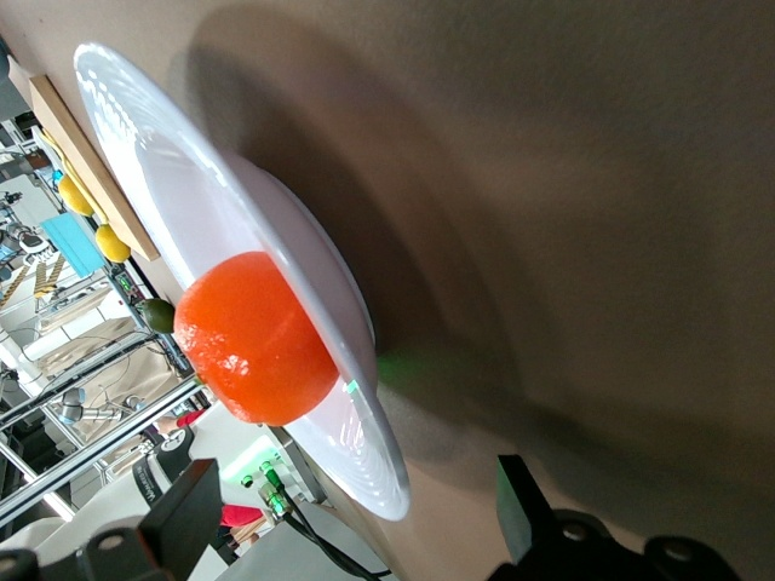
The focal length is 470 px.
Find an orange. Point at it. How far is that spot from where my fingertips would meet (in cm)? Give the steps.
Where the fingertips would meet: at (359, 462), depth ≈ 16.4 cm
Orange: at (256, 340), depth ≈ 17.3 cm
Forward = object depth - fingertip depth = 17.3 - 16.4 = 0.9 cm
Right of the fingertips ≈ -3.9 cm
Down from the fingertips ≈ -4.2 cm
Total distance = sqrt(forward^2 + right^2 + down^2) = sqrt(0.9^2 + (-3.9)^2 + (-4.2)^2) = 5.8 cm
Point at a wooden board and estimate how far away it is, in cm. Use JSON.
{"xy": [85, 159], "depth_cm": 56.3}
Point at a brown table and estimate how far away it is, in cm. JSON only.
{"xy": [581, 182], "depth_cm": 8.2}
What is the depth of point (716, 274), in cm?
7.2
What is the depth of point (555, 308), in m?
0.104
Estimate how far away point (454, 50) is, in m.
0.087
